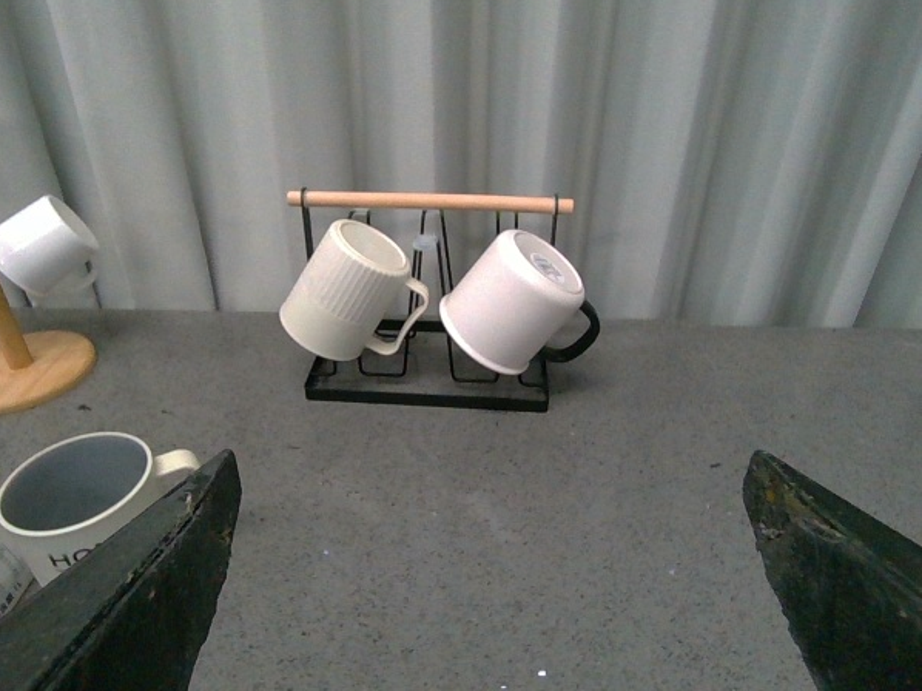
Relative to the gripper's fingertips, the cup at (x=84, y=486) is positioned 23.2cm to the left, 21.6cm down and 21.2cm forward.
